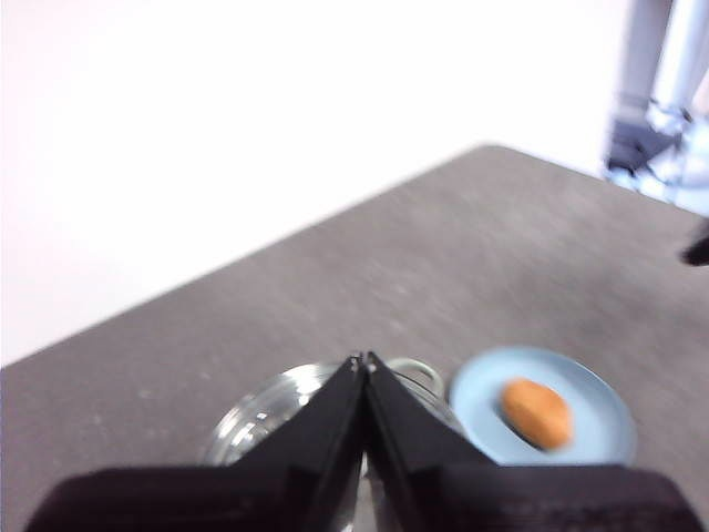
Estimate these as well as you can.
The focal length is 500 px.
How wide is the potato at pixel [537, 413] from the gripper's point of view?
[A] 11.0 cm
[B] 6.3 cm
B
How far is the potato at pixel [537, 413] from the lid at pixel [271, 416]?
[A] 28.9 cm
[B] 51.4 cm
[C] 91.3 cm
A
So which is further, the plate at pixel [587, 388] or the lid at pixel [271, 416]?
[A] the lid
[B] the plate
B
